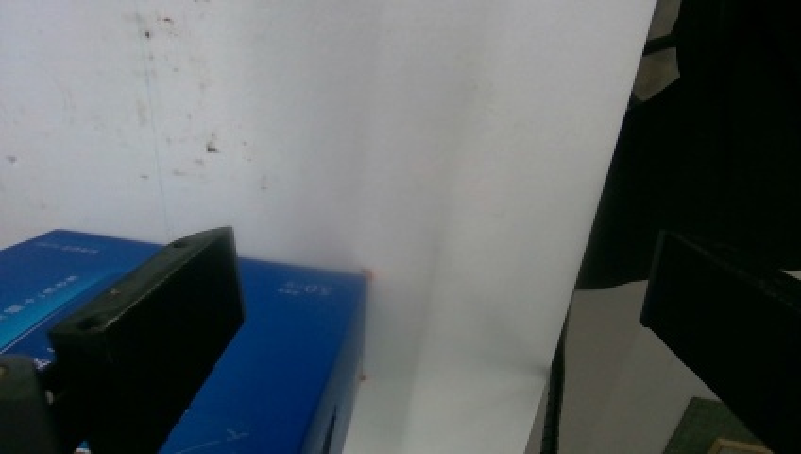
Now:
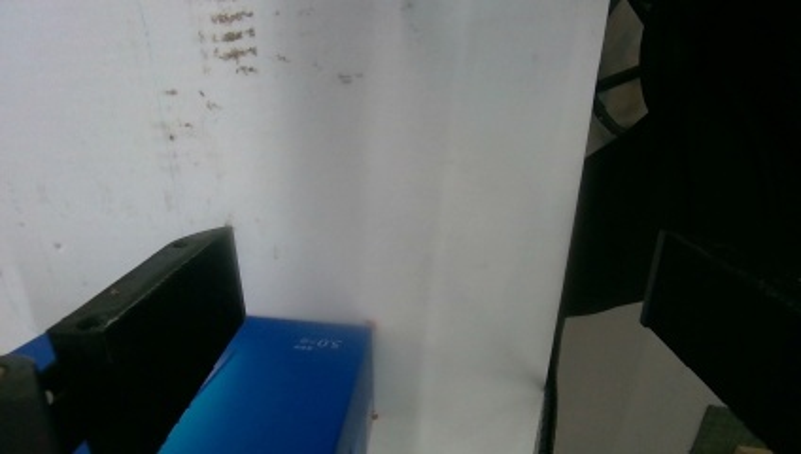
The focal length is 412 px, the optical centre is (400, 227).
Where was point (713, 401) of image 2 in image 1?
[700, 394]
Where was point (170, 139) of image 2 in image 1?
[146, 36]
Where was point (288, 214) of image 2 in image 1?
[280, 138]
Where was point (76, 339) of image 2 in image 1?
on the gripper
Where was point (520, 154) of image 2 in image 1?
[559, 83]
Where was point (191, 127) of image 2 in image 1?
[172, 23]
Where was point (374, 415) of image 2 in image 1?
[363, 375]
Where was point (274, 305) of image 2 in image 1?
[260, 242]
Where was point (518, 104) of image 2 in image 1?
[563, 21]
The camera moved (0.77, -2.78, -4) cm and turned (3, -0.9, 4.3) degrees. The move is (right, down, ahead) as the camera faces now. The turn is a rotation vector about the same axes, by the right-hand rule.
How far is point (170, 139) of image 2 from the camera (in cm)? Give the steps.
Same point in image 1: (146, 36)
Lens distortion: small
Corrected for the turn = (146, 36) rotated by (-3, 0.9, -4.3) degrees = (148, 82)
Parallax in y = 82 - 139 = -57 px
Pixels from centre = 82 - 227 = -145 px
Depth = (focal length × move down - pixels from centre × move ahead) / parallax = (412 × (-2.78) - (-145) × (-4)) / (-57) = (-1145.36 - 580) / (-57) = -1725.36 / (-57) = 30.3 cm
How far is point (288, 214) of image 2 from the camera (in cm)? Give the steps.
Same point in image 1: (280, 138)
Lens distortion: small
Corrected for the turn = (280, 138) rotated by (-3, 0.9, -4.3) degrees = (283, 170)
Parallax in y = 170 - 214 = -44 px
Pixels from centre = 170 - 227 = -57 px
Depth = (focal length × move down - pixels from centre × move ahead) / parallax = (412 × (-2.78) - (-57) × (-4)) / (-44) = (-1145.36 - 228) / (-44) = -1373.36 / (-44) = 31.2 cm
